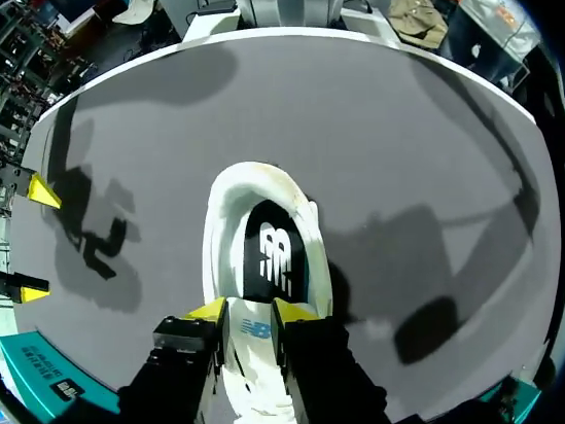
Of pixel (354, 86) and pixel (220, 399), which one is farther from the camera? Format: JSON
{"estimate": "pixel (354, 86)"}
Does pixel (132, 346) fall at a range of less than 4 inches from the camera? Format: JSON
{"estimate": false}
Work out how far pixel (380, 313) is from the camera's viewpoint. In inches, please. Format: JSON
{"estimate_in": 7.9}
